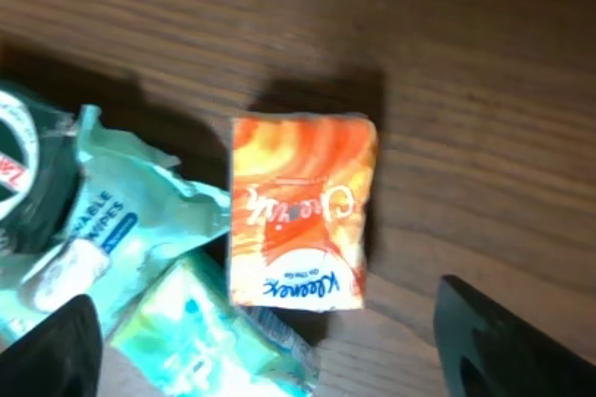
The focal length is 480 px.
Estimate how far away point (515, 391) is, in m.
0.07
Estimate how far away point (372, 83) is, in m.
0.19
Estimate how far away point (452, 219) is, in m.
0.19
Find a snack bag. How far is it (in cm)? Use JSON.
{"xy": [146, 215], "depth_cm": 17.8}
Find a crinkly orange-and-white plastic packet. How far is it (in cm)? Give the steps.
Pixel: (303, 155)
Opposite edges: (300, 307), (305, 115)
Apparent size = √((305 − 300)² + (307 − 115)²) = 192 px
Physical size ≈ 7.2 cm
Distance from the camera = focal length × physical size / apparent size = 480 × 7.2 / 192 = 18.0 cm
